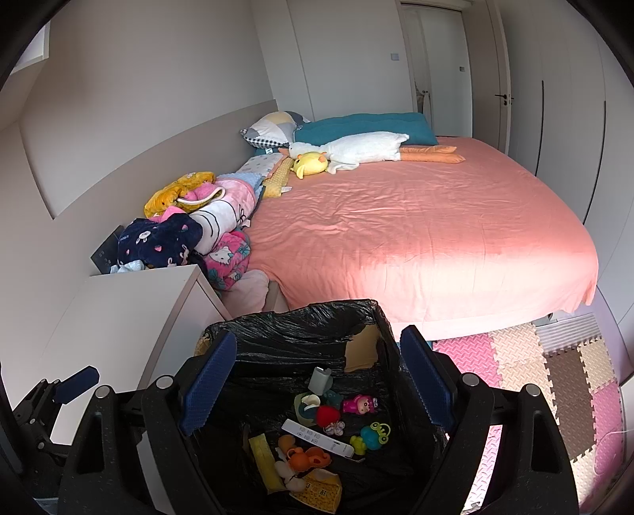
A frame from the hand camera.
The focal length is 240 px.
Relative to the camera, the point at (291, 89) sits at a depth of 7.1 feet.
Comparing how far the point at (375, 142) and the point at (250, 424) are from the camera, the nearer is the point at (250, 424).
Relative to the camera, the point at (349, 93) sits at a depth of 7.1 feet.
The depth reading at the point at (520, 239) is 2.2 feet.
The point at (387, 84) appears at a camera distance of 6.8 feet.
